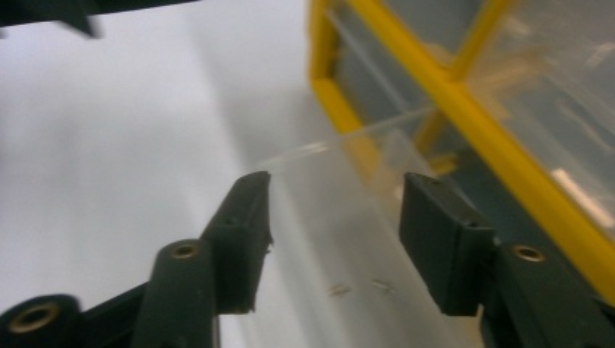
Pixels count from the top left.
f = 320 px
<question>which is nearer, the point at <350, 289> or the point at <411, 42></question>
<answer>It looks like the point at <411, 42> is nearer.</answer>
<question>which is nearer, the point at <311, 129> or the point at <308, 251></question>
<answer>It looks like the point at <308, 251> is nearer.</answer>
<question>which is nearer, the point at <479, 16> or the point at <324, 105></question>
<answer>It looks like the point at <479, 16> is nearer.</answer>
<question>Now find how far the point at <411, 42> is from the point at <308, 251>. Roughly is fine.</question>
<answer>approx 152 mm</answer>
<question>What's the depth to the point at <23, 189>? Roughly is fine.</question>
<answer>The depth is 241 mm.</answer>
